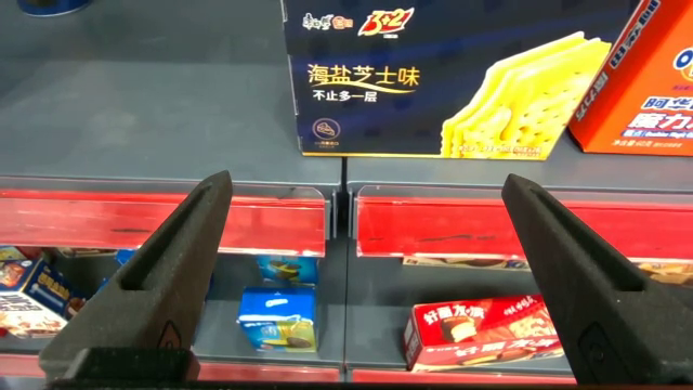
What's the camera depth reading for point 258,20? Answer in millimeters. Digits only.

341

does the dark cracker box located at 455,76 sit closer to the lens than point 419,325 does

yep

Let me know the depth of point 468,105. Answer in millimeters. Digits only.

196

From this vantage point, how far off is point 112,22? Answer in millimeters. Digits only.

338

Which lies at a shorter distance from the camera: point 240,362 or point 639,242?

point 639,242

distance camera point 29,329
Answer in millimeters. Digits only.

514

